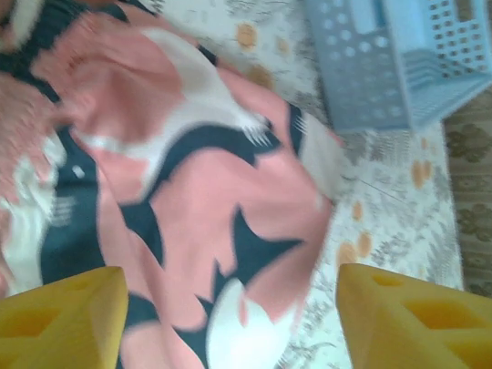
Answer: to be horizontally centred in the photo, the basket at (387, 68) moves left.
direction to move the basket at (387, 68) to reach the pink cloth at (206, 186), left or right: left
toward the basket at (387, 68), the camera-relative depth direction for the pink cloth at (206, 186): farther
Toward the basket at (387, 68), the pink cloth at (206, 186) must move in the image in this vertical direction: up.
